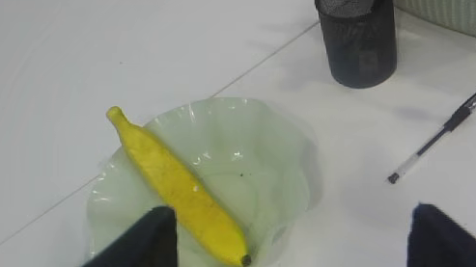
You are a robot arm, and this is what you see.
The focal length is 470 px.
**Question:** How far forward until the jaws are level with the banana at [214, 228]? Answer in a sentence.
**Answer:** Along the tool axis, the banana at [214, 228] sits beyond the tool tip by 26.5 centimeters.

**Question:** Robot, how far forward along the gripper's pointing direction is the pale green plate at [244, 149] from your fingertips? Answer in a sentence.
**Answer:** The remaining forward travel before the fingers are even with the pale green plate at [244, 149] is 36.6 centimeters.

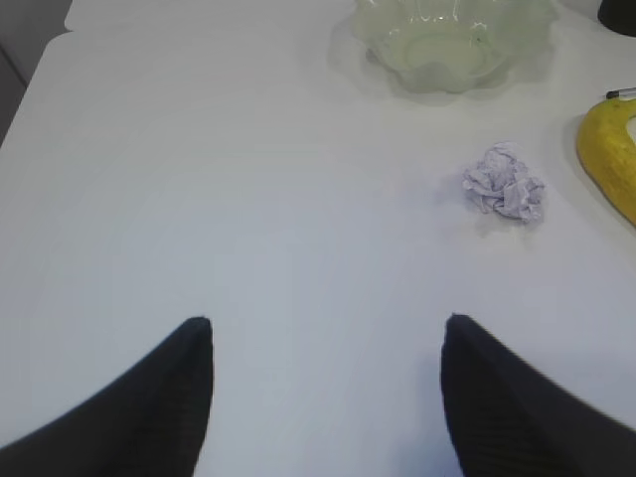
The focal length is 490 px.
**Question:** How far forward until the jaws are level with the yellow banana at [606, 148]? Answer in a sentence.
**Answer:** Along the tool axis, the yellow banana at [606, 148] sits beyond the tool tip by 31.6 centimeters.

